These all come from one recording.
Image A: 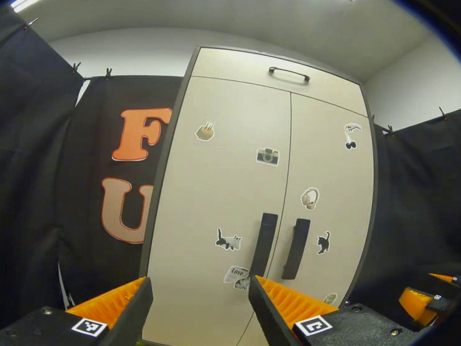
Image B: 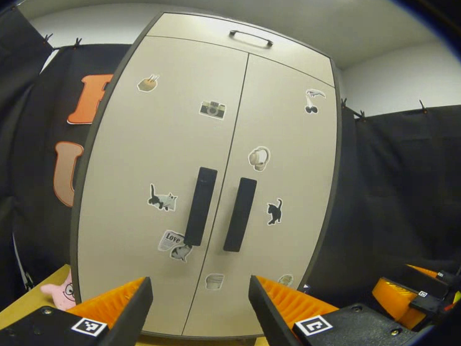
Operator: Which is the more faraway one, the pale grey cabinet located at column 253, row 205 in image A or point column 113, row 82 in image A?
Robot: point column 113, row 82 in image A
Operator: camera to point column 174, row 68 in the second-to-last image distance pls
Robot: about 45.1 inches
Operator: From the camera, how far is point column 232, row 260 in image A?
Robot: about 14.5 inches
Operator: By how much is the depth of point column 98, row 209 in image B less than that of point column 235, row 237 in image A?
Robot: 2.9 inches
